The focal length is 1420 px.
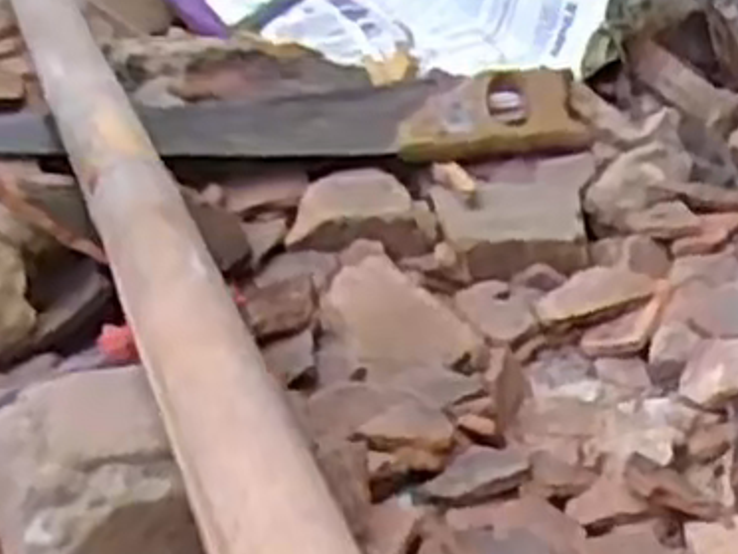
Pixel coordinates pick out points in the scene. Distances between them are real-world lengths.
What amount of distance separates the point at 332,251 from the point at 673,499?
15.55 inches

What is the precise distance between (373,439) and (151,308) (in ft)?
0.59

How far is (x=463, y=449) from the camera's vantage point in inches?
34.61

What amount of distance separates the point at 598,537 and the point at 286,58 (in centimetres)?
69.5

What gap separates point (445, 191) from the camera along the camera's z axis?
116.4 centimetres

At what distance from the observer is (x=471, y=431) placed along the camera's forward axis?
2.972 ft

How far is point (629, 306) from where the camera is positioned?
1.04m

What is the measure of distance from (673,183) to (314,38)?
18.16 inches

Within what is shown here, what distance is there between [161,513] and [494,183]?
0.53 meters

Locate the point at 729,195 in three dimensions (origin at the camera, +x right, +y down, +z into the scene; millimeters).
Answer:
(309, -71, 1203)

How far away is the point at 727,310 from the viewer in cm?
104.0

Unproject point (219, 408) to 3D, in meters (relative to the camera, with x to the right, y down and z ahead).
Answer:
(-0.066, 0.059, 0.651)

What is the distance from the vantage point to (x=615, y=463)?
882mm

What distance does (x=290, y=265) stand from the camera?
1.10 meters

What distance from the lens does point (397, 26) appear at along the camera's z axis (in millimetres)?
1522

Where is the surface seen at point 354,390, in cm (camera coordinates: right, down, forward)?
(-0.9, 7.5, 94.8)

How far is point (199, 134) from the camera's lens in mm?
1194

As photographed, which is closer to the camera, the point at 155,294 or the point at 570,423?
the point at 155,294

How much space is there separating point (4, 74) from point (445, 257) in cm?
43.4

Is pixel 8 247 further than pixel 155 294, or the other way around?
pixel 8 247
